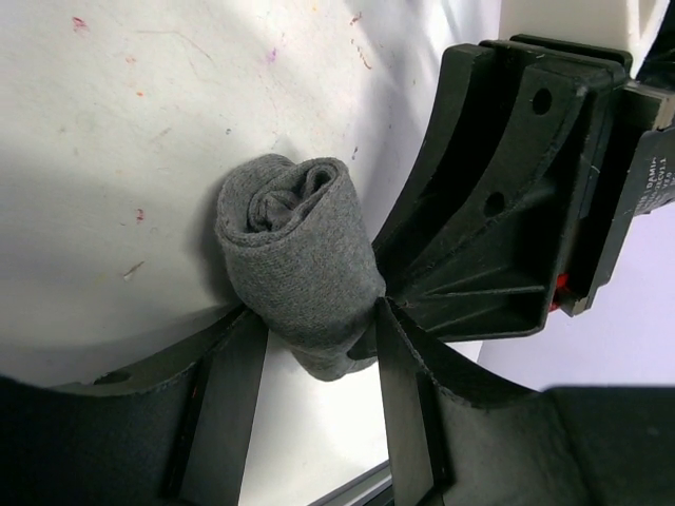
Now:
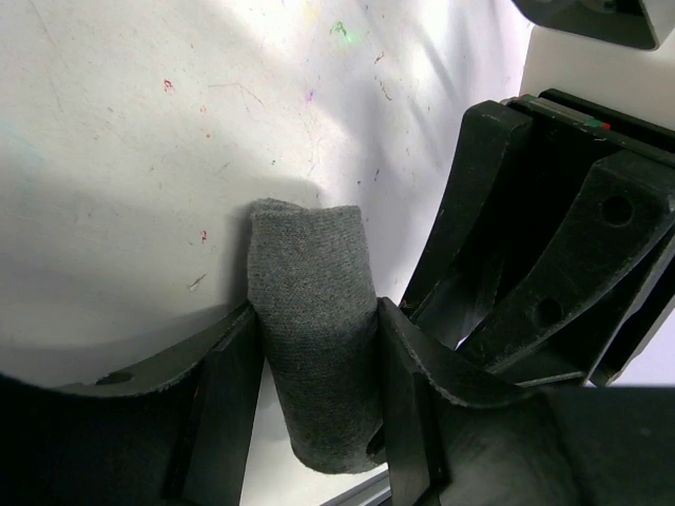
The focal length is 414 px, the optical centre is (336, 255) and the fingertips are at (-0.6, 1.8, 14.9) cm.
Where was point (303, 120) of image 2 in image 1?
[264, 84]
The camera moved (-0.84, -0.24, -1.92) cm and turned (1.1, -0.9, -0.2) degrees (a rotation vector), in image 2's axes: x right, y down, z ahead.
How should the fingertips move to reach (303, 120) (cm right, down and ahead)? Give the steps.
Match in image 1: (264, 84)
Lens distortion: small
Corrected for the turn = (264, 84) rotated by (-1.1, 0.9, 0.2) degrees = (272, 93)
Disparity in x = 272 − 303 = -31 px
Pixels from centre = 272 − 336 = -64 px
Depth = (focal length × move right − pixels from centre × move ahead) ÷ disparity = (414 × (-0.84) − (-64) × (-1.92)) ÷ (-31) = (-347.76 − 122.88) ÷ (-31) = -470.64 ÷ (-31) = 15.2 cm
Right of the camera = (x − centre x) × depth ÷ focal length = (303 − 336) × 15.2 ÷ 414 = -1.2 cm
Down from the camera = (y − centre y) × depth ÷ focal length = (120 − 255) × 15.2 ÷ 414 = -5.0 cm
Offset = (right, down, depth) − fingertips = (-1.2, -5.0, 15.2) − (-0.6, 1.8, 14.9) = (-0.6, -6.8, 0.3) cm
Between the fingers? no
